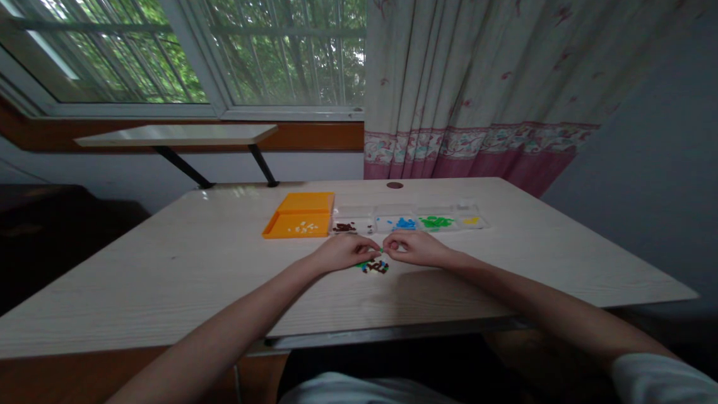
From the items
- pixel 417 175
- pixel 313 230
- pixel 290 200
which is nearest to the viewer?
pixel 313 230

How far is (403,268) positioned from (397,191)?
31.6cm

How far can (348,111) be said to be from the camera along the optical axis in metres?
0.755

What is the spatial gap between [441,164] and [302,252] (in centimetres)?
72.4

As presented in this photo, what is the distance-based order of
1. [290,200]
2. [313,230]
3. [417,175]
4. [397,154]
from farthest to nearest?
[417,175] > [397,154] > [290,200] > [313,230]

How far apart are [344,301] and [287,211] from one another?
0.296 metres

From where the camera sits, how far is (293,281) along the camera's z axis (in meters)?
0.273

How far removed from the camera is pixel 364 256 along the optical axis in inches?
12.68

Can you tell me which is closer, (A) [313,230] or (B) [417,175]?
(A) [313,230]

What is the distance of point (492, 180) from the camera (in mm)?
630

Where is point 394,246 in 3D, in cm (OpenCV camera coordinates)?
(6.4, 10.6, 34.5)

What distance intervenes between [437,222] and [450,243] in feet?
0.245

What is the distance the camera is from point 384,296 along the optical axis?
0.285m

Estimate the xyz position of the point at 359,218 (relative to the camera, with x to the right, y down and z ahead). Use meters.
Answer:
(0.003, 0.050, 0.455)

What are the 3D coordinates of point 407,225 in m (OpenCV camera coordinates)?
(0.108, 0.070, 0.427)

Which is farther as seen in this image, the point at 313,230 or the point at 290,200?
the point at 290,200

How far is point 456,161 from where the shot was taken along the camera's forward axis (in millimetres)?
784

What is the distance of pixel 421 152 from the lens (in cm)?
72.9

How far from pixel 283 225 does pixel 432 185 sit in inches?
18.02

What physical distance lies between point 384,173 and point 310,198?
1.274 feet

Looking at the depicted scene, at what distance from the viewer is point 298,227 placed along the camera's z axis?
16.97 inches

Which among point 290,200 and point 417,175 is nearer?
point 290,200

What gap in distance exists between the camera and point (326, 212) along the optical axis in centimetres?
47.9
